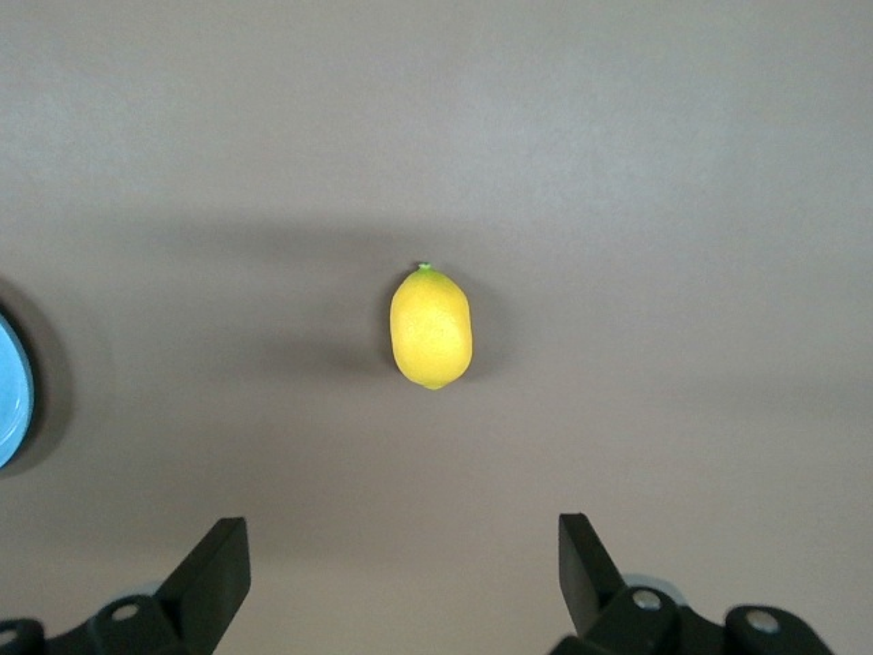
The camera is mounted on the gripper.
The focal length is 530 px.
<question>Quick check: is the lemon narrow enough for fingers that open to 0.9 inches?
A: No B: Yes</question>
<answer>A</answer>
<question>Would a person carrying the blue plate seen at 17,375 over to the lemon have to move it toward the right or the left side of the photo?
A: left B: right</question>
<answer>B</answer>
